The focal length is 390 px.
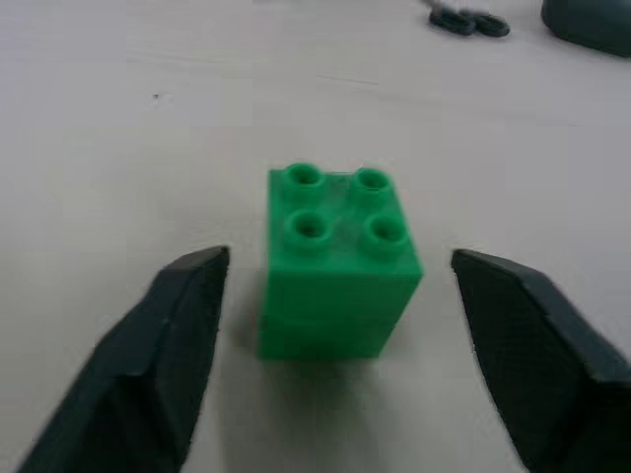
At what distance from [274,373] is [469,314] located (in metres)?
0.052

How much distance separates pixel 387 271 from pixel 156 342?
4.6 centimetres

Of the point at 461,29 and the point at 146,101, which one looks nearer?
the point at 146,101

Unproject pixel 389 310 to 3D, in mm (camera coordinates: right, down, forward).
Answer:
(17, 17, 90)

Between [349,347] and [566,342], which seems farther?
[349,347]

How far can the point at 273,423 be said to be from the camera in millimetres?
92

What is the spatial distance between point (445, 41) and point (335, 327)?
0.872ft

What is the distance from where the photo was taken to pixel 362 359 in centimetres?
10.5

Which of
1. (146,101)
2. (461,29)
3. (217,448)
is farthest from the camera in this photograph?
(461,29)

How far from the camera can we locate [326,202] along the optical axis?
0.094 m

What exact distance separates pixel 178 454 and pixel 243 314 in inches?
1.78

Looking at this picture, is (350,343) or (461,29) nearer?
(350,343)

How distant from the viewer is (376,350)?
103 millimetres

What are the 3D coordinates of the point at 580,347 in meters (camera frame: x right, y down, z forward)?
(0.042, 0.017, 0.060)

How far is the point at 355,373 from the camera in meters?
0.102

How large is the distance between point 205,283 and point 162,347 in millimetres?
25

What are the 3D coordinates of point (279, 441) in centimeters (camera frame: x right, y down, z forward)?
(-0.8, 4.8, 9.0)

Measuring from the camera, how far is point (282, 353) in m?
0.101

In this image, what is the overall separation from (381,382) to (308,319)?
29 mm

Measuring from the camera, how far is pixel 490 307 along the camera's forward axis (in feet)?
0.280

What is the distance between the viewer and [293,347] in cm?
9.9

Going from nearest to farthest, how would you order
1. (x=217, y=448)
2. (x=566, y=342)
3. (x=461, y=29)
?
1. (x=566, y=342)
2. (x=217, y=448)
3. (x=461, y=29)

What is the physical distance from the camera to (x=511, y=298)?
2.99 inches
